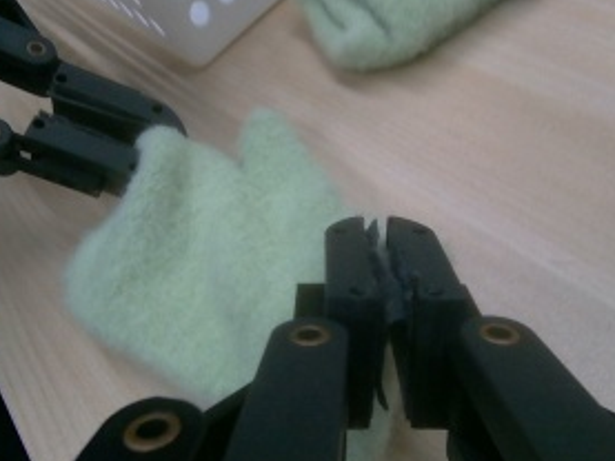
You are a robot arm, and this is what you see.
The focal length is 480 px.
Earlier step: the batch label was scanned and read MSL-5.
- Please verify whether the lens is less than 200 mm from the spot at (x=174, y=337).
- Yes
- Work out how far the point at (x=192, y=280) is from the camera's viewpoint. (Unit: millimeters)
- Around 139 mm
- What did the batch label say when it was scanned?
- The batch label read MSL-5.
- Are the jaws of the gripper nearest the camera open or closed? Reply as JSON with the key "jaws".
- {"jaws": "closed"}
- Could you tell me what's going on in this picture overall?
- Two dark robot grippers are at work on a soft, pale green cloth item lying on a light wood-look surface. Another green cloth item sits near the top of the view, and part of a pale object with holes or light spots shows at the upper left.
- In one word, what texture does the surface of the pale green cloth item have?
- Fuzzy
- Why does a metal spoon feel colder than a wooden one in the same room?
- Metal conducts heat away from your hand faster than wood does, so it feels colder even at the same temperature.
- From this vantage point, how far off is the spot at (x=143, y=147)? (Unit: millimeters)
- Around 148 mm
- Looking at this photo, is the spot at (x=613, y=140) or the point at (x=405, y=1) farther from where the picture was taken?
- The point at (x=405, y=1)
